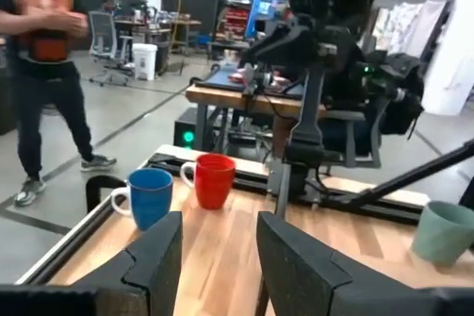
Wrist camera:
the olive green mug @ x=450, y=224 maximum length: 12 centimeters
range the olive green mug @ x=450, y=224 to the white handle @ x=122, y=191: 59 centimeters
camera depth of the olive green mug @ x=450, y=224: 53 centimeters
